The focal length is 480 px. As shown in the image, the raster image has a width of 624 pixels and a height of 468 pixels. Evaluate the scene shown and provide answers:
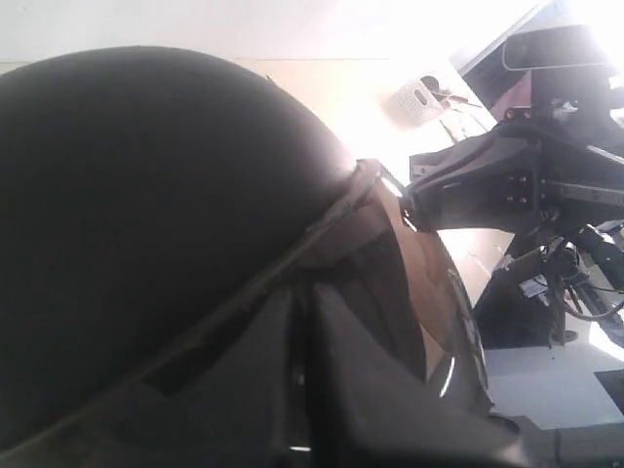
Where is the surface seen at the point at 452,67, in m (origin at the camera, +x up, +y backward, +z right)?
(0.551, -1.844, 0.544)

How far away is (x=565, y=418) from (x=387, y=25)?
96.2cm

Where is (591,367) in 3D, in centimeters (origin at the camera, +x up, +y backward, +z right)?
(-35.4, -110.6, 64.1)

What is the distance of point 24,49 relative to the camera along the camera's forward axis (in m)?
0.614

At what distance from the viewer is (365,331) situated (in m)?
0.093

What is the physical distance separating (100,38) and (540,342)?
43.37 inches

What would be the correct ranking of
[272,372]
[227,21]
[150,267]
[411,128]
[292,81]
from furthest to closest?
[411,128] > [292,81] > [227,21] > [150,267] > [272,372]

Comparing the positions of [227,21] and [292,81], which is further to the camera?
[292,81]

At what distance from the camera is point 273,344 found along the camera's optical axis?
0.086m

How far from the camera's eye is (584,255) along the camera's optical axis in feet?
3.255

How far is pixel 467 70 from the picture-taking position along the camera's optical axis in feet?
7.010

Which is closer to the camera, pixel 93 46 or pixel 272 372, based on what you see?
pixel 272 372

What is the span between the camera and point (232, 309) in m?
0.122

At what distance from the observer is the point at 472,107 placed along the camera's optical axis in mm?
1697

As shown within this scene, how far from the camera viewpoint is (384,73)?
1376mm

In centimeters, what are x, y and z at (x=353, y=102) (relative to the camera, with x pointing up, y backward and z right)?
(26.2, -115.3, 10.4)

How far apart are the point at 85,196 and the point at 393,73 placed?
139.2 cm

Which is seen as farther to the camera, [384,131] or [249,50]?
[384,131]

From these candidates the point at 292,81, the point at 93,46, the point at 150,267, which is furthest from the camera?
the point at 292,81

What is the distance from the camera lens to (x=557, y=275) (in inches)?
39.35

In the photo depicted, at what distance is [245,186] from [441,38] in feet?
5.108

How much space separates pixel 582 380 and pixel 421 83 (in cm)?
79.9

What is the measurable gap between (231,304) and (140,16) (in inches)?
26.51
